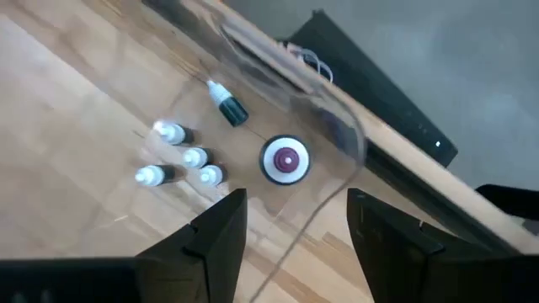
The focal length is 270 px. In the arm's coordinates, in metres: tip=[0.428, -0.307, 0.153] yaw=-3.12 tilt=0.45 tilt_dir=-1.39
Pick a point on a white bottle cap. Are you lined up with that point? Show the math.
White bottle cap: pixel (195, 155)
Going straight down, the gripper lands at: (295, 184)
Error right in the picture ≈ -0.079 m
Error up in the picture ≈ 0.025 m
Picture right, in the arm's axes = (cos(yaw), sin(yaw)) = (cos(-3.12), sin(-3.12)) = (-1.000, -0.022)
Picture up, in the arm's axes = (-sin(yaw), cos(yaw)) = (0.022, -1.000)
Move = error right × picture right + error up × picture up = -0.079 × (-1.000, -0.022) + 0.025 × (0.022, -1.000) = (0.080, -0.023) m
Target = tip + move = (0.428, -0.307) + (0.080, -0.023) = (0.508, -0.330) m
Length of the move = √(0.080² + (-0.023)²) = 0.083 m
Lined up (within 0.02 m)? 0.083 ≥ 0.02, so no
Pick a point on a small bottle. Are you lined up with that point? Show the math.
Small bottle: pixel (232, 110)
Going straight down, the gripper lands at: (295, 184)
Error right in the picture ≈ -0.056 m
Error up in the picture ≈ 0.066 m
Picture right, in the arm's axes = (cos(yaw), sin(yaw)) = (cos(-3.12), sin(-3.12)) = (-1.000, -0.022)
Picture up, in the arm's axes = (-sin(yaw), cos(yaw)) = (0.022, -1.000)
Move = error right × picture right + error up × picture up = -0.056 × (-1.000, -0.022) + 0.066 × (0.022, -1.000) = (0.057, -0.065) m
Target = tip + move = (0.428, -0.307) + (0.057, -0.065) = (0.485, -0.372) m
Length of the move = √(0.057² + (-0.065)²) = 0.086 m
Lined up (within 0.02 m)? 0.086 ≥ 0.02, so no
